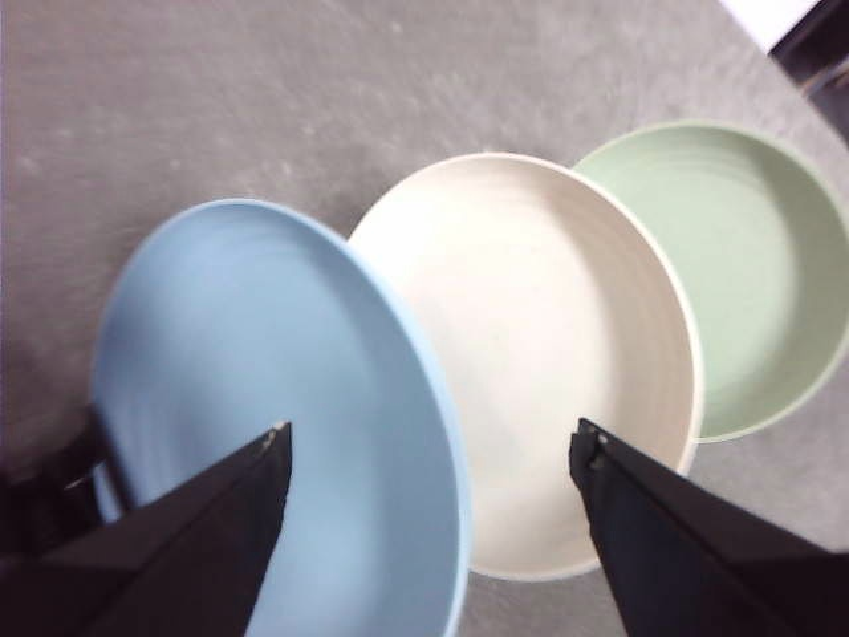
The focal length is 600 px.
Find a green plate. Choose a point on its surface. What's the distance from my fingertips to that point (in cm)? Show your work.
Where the fingertips would meet: pixel (434, 441), depth ≈ 13.3 cm
Green plate: pixel (744, 219), depth ≈ 38.1 cm
Forward = object depth - fingertip depth = 38.1 - 13.3 = 24.8 cm
Right of the fingertips ≈ 19.5 cm
Down from the fingertips ≈ -9.0 cm
Total distance = √(forward² + right² + down²) = √(24.8² + 19.5² + (-9.0)²) = 32.8 cm
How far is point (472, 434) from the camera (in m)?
0.32
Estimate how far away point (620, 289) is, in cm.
27.3
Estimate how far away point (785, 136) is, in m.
0.75
